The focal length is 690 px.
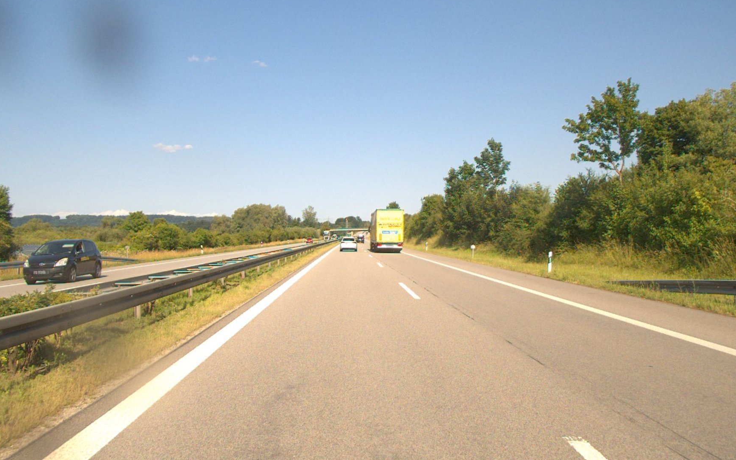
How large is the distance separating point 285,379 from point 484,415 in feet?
7.81

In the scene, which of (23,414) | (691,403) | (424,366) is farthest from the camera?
(424,366)

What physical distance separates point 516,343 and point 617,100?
26730mm

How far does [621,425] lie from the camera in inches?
227

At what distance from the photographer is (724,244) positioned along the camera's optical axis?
73.1 ft

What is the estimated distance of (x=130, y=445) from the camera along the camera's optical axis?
202 inches

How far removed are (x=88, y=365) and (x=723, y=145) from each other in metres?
56.7

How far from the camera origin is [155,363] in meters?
8.30

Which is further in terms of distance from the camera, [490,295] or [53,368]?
[490,295]

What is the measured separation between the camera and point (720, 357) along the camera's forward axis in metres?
9.26

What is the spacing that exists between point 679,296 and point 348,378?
488 inches

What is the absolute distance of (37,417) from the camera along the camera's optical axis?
18.8ft

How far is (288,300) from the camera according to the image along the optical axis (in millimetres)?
16430

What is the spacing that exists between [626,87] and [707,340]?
2616 centimetres

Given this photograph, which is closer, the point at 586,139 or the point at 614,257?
the point at 614,257

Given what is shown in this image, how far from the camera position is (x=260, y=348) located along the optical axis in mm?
9544

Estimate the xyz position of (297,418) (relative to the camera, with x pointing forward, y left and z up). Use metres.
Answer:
(5.83, 0.60, -1.53)

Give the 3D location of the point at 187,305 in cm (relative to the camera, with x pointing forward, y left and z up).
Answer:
(1399, 369, -147)

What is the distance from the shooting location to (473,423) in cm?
572

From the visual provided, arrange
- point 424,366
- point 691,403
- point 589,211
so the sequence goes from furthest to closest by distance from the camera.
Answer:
point 589,211 → point 424,366 → point 691,403

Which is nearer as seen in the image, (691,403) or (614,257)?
(691,403)

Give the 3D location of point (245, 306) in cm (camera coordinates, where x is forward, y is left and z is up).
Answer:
(1490, 265, -158)

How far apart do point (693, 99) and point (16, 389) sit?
216ft
